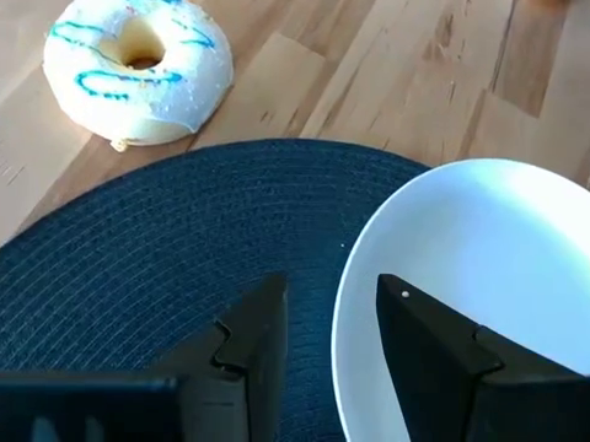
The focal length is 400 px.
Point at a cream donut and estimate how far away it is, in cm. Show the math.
Pixel: (138, 57)
Opposite edges: (46, 75), (232, 75)
Apparent span = 232 - 46 = 186 px
True span ≈ 8.4 cm
Depth = focal length * true span / apparent span = 400 * 8.4 / 186 = 18.1 cm
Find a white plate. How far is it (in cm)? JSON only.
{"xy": [495, 235], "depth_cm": 22.4}
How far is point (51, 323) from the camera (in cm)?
16.5
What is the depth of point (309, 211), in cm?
20.6
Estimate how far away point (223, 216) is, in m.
0.20
